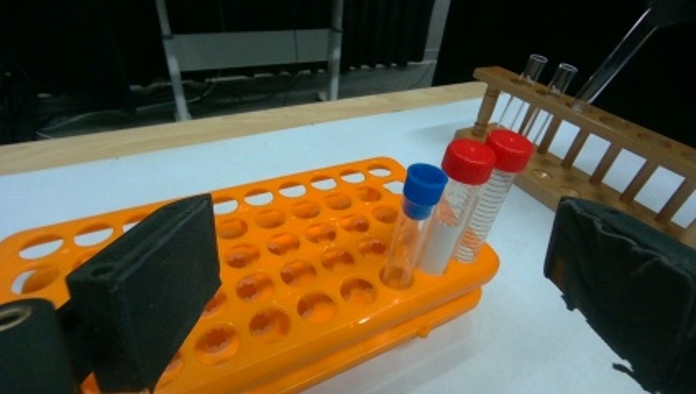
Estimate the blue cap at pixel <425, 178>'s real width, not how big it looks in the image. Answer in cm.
1.5 centimetres

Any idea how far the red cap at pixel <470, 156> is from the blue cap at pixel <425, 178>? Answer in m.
0.022 metres

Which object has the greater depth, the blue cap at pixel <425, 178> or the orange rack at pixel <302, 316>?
The orange rack

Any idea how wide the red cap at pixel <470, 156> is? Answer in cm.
2.0 centimetres

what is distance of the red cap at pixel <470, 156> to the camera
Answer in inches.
5.8 inches

